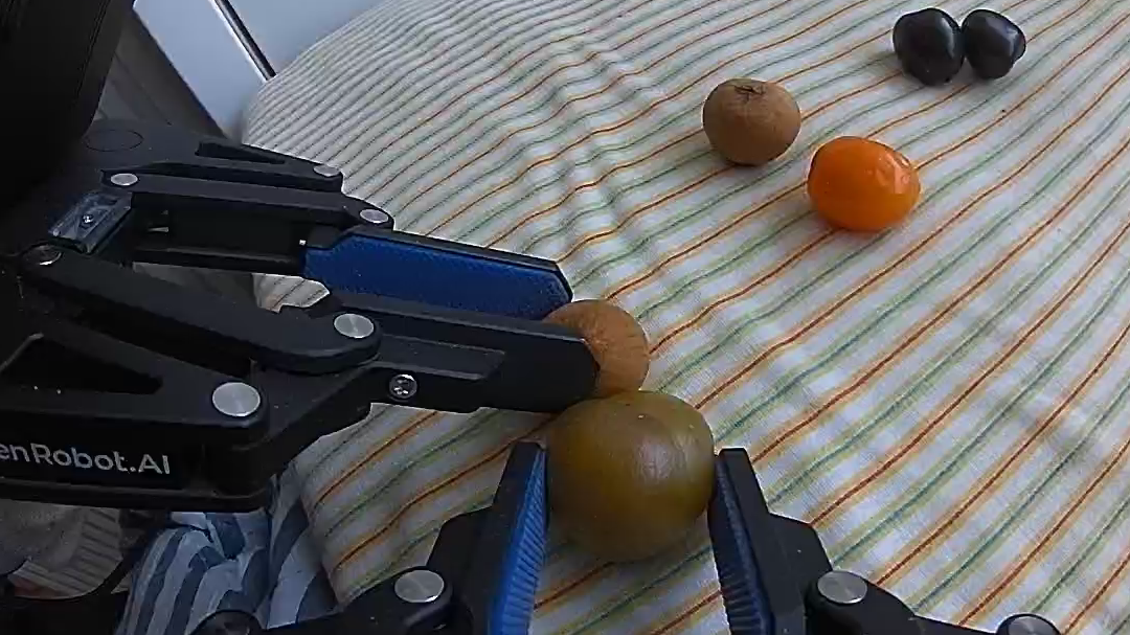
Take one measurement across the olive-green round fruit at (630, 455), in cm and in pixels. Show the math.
Actual span ≈ 3.2 cm
Edge pixels: (627, 391), (635, 561)
Span in the image = √((635 − 627)² + (561 − 391)²) = 170 px
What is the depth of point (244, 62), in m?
0.299
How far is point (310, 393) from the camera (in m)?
0.089
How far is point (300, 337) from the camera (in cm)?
9.3
